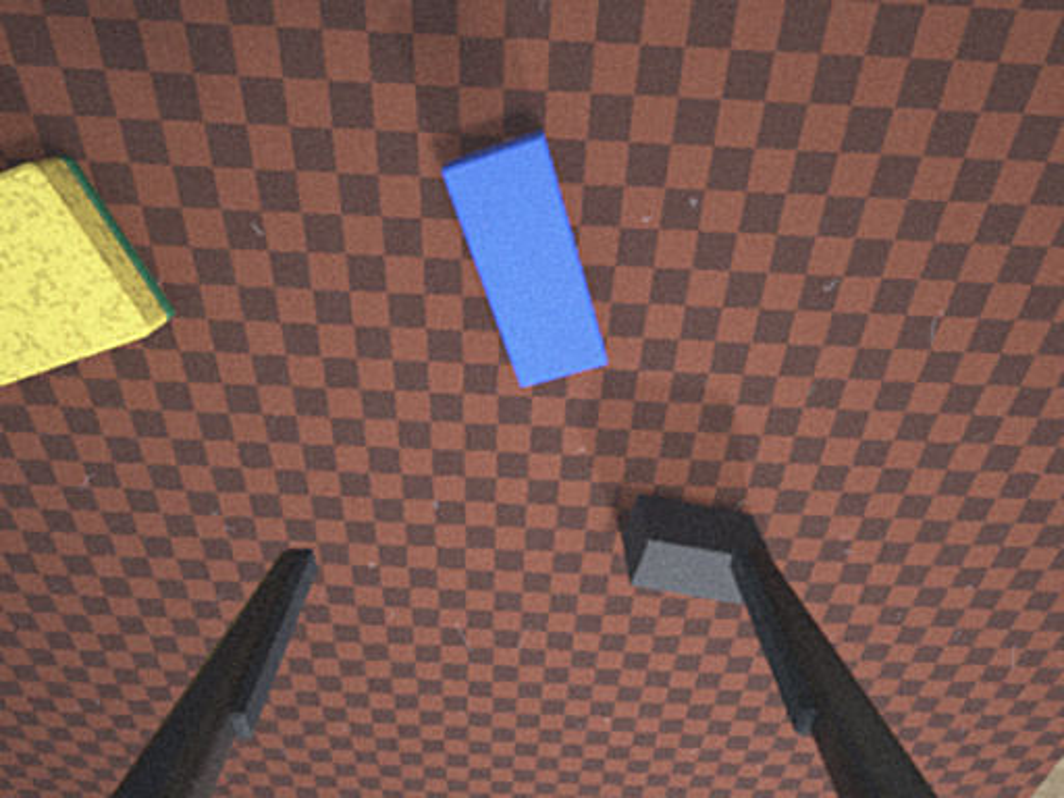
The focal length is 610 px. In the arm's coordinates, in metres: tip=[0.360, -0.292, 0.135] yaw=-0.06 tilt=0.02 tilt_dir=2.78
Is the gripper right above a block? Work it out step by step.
Block: at (526, 256)
Spot straight below the gripper: (532, 274)
Error right in the image ≈ -0.002 m
Error up in the image ≈ 0.007 m
Image right, in the arm's axes = (cos(yaw), sin(yaw)) = (cos(-0.06), sin(-0.06)) = (0.998, -0.060)
Image up, in the arm's axes = (-sin(yaw), cos(yaw)) = (0.060, 0.998)
Move = error right * image right + error up * image up = -0.002 * (0.998, -0.060) + 0.007 * (0.060, 0.998) = (-0.002, 0.007) m
New position = tip + move = (0.360, -0.292) + (-0.002, 0.007) = (0.358, -0.285) m
Distance to move = sqrt((-0.002)^2 + 0.007^2) = 0.007 m
Lined up (within 0.02 m)? 0.007 < 0.02, so yes
